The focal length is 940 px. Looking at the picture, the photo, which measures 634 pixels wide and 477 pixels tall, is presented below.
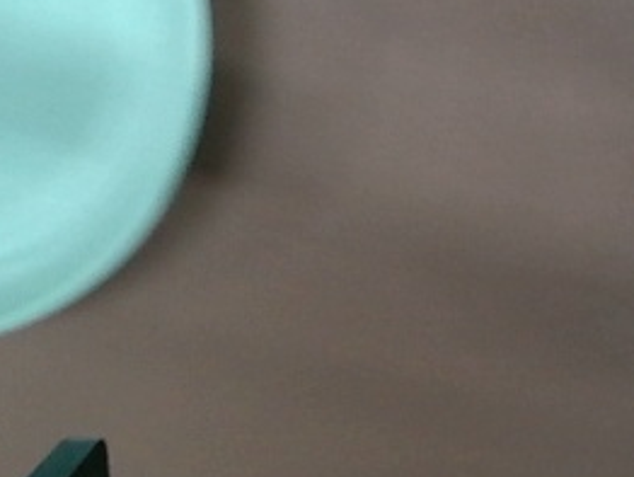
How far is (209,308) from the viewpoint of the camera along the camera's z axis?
31.7cm

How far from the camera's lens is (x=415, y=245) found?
302 millimetres

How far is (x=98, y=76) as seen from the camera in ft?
0.923

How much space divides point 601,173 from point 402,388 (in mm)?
100

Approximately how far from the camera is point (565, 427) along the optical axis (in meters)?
0.324

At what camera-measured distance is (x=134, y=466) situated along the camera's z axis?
0.344 metres

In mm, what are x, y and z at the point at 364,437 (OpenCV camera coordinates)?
(17, 68, 332)

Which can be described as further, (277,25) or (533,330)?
(533,330)

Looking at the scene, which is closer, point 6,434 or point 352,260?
point 352,260

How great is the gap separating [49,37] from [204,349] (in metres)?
0.112

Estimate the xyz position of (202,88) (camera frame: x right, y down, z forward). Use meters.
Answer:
(-0.031, -0.042, 0.263)

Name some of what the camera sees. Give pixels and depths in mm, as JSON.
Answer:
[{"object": "pale mint-green plate", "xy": [30, 13], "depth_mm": 278}]

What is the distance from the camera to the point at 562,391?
0.319 m

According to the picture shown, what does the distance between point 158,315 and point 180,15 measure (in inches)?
4.17

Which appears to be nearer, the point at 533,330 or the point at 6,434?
the point at 533,330

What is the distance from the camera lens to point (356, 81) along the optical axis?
0.927 ft

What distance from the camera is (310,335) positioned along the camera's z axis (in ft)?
1.044

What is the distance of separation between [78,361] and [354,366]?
0.300 feet
